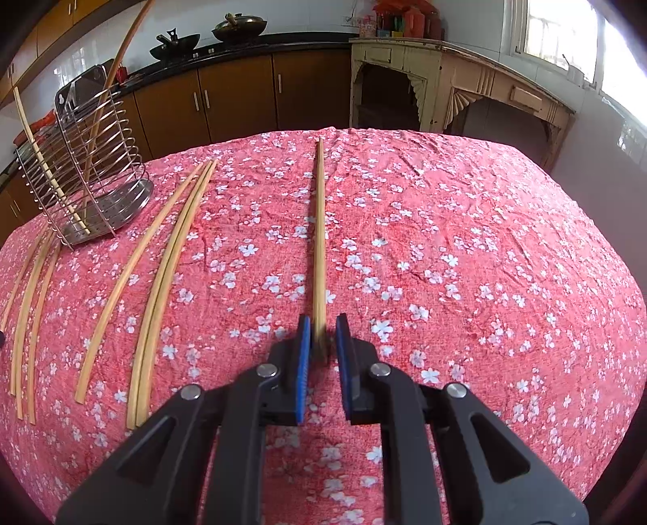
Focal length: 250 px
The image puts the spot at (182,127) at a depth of 102.4 centimeters.
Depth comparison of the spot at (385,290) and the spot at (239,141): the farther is the spot at (239,141).
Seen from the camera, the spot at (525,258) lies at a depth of 16.5 centimeters.
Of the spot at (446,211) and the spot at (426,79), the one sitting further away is the spot at (426,79).
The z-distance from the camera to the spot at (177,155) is 27.5 centimeters.
